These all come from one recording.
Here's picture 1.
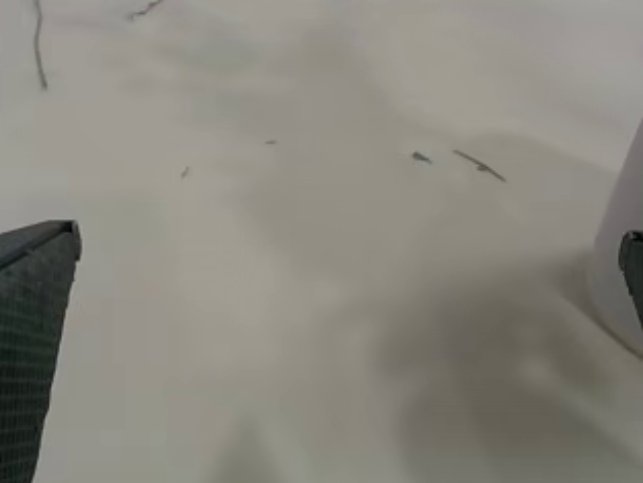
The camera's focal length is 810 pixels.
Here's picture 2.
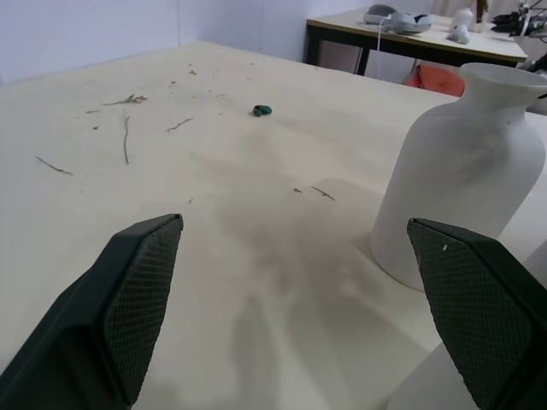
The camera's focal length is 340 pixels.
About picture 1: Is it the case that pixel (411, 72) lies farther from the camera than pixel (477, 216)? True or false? True.
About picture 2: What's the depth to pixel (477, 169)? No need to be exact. Around 18 cm.
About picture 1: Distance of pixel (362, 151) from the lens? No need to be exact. Around 35 cm.
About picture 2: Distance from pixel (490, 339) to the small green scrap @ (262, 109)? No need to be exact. Around 44 cm.
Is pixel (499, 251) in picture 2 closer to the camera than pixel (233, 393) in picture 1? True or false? True.
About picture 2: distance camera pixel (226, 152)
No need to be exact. Around 38 cm.
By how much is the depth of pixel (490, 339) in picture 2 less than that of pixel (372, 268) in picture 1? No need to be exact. 22 cm.
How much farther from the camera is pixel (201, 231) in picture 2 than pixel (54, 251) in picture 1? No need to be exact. 17 cm.
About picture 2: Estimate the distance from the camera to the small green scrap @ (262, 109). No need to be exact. Around 47 cm.
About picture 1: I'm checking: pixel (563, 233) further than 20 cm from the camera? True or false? True.
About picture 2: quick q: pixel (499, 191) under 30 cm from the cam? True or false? True.
